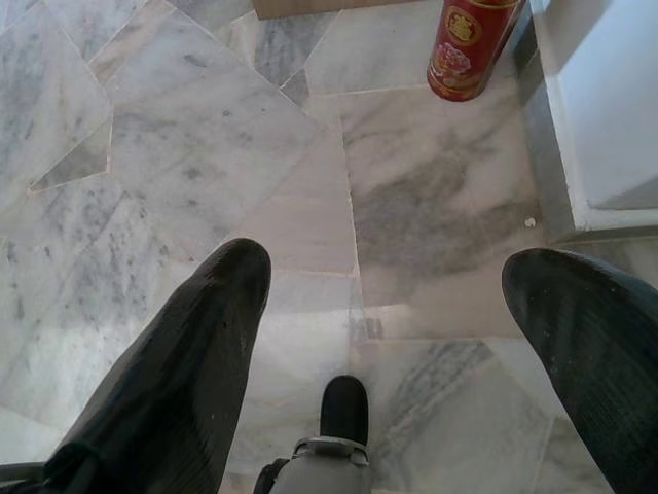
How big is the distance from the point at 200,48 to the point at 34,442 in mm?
733

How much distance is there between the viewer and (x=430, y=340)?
0.635 metres

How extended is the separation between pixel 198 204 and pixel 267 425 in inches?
14.95

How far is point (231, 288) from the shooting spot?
7.7 cm

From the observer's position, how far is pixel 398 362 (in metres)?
0.633

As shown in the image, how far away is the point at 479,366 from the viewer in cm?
62.1

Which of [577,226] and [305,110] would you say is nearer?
[577,226]

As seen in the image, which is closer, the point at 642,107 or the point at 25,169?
the point at 642,107

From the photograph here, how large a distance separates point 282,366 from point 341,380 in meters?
0.095

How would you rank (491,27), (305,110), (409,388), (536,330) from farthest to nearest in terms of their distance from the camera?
1. (305,110)
2. (409,388)
3. (491,27)
4. (536,330)

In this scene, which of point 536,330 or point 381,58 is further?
point 381,58

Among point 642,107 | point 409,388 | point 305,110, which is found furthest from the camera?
point 305,110

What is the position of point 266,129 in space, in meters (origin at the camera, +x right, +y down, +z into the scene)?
(-0.116, -0.204, 0.736)

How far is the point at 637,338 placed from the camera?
2.49 inches

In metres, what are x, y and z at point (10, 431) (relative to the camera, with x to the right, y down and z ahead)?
(-0.518, 0.300, 0.668)

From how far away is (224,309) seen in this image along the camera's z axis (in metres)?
0.070

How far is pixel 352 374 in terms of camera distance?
2.090ft

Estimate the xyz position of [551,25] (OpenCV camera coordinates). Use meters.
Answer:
(0.315, -0.315, 0.595)

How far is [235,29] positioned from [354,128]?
1.020 feet

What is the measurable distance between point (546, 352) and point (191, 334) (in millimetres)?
69

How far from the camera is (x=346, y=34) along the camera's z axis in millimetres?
758

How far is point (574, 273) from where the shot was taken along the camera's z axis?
78 mm

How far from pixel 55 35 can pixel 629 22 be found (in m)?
0.970
